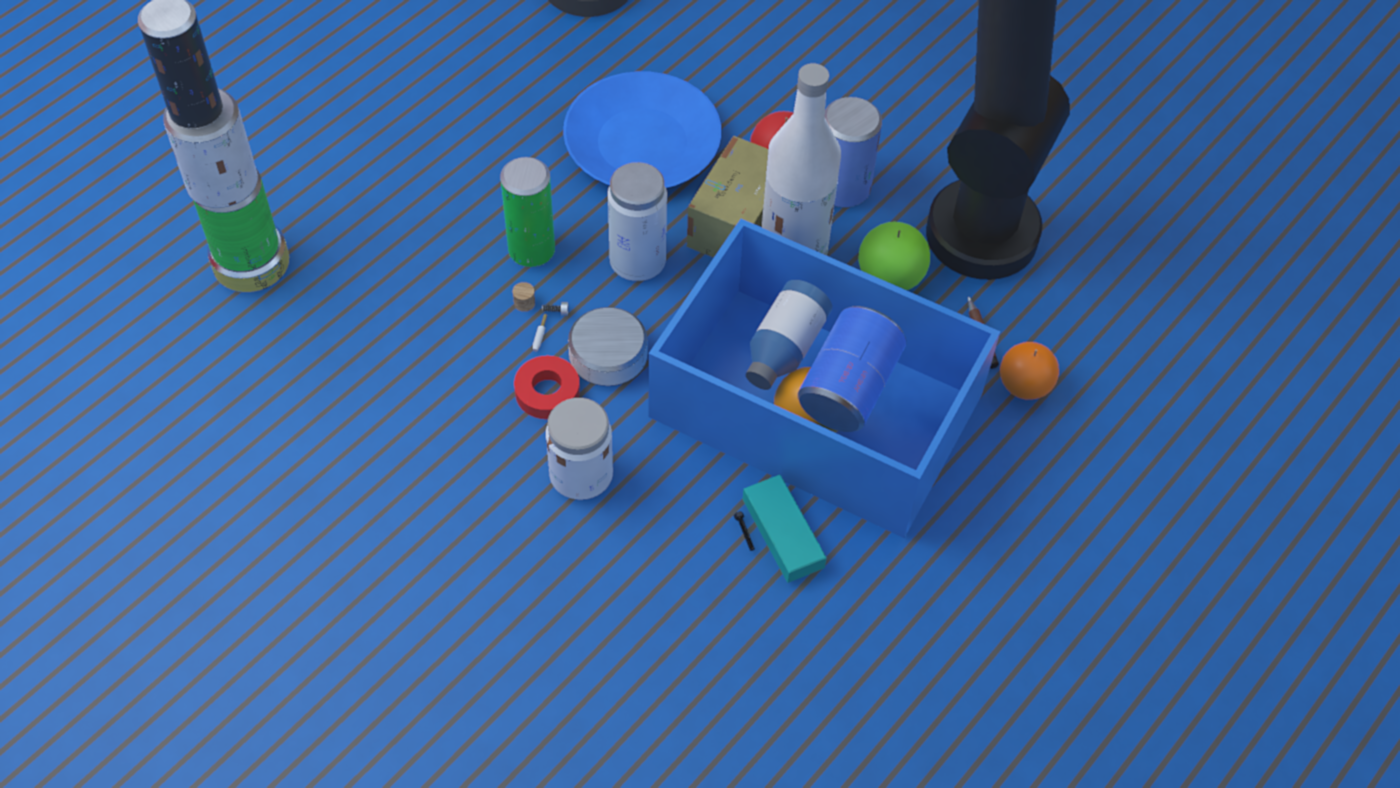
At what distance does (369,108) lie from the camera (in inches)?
81.87

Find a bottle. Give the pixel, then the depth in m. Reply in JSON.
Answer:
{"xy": [787, 332], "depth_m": 1.780}

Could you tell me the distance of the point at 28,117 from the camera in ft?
6.75

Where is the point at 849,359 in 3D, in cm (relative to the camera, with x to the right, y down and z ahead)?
(14.8, -3.4, 171.7)

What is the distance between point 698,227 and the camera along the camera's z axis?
6.356 feet

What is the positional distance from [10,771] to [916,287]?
1.06m

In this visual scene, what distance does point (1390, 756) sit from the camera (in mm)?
1662

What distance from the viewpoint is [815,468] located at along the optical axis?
69.28 inches

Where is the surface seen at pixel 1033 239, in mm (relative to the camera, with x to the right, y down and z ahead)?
(375, -174, 1952)

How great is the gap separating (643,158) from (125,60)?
649mm

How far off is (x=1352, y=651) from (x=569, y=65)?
43.97 inches

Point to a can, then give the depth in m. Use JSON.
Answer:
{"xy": [852, 369], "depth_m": 1.713}

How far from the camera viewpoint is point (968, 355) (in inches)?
71.70

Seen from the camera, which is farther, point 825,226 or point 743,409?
point 825,226

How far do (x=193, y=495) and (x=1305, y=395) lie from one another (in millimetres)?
1188

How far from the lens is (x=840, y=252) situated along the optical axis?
1.98 metres

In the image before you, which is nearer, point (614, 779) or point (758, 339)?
point (614, 779)

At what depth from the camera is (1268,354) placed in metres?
1.92

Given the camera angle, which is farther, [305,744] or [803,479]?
[803,479]
